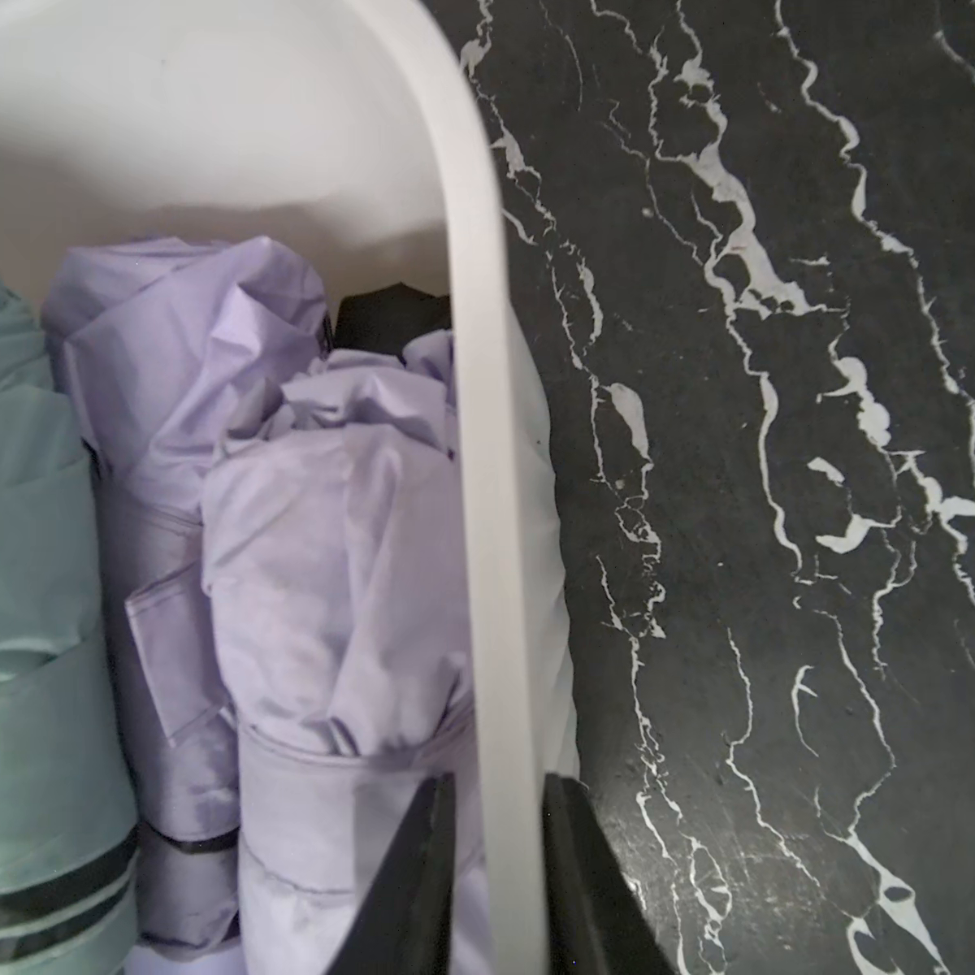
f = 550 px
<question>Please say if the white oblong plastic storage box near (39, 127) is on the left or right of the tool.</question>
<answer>Left</answer>
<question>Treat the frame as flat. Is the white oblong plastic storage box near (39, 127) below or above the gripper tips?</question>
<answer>Above</answer>
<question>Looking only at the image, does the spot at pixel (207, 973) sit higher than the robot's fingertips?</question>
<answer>No</answer>
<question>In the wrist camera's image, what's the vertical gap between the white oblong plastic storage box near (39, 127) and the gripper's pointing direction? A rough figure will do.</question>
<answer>Up by 99 mm</answer>
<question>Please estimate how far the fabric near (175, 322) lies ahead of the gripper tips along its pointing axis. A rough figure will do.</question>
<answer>43 mm</answer>
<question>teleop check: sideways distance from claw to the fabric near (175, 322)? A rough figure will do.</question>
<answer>Left by 63 mm</answer>
